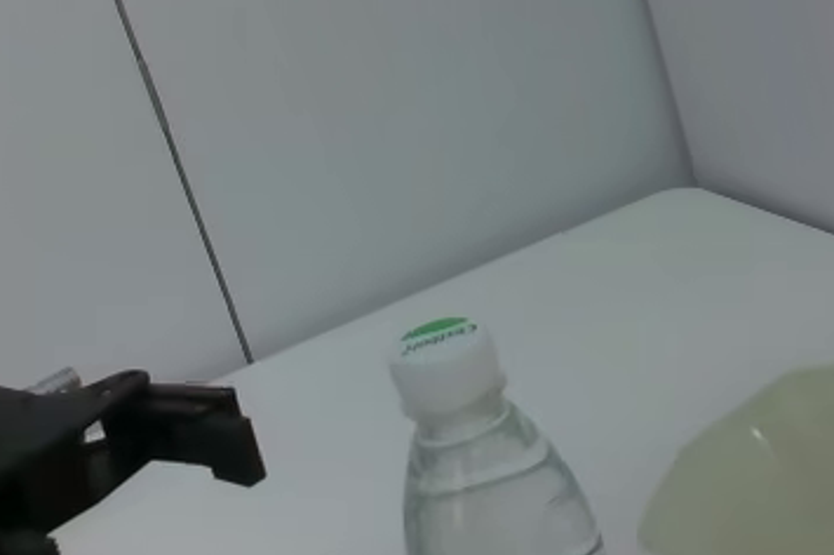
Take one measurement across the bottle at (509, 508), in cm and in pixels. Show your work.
True size ≈ 5.6 cm
Edges: (404, 538), (580, 489)
Apparent size = sqrt((580 - 404)^2 + (538 - 489)^2) = 183 px
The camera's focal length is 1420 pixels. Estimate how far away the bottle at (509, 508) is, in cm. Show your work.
Depth = focal length * true size / apparent size = 1420 * 5.6 / 183 = 43.5 cm
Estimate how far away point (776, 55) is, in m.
0.856
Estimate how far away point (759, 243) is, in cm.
88.0
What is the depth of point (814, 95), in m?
0.833
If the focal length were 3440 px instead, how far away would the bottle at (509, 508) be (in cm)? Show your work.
Depth = focal length * true size / apparent size = 3440 * 5.6 / 183 = 105.3 cm
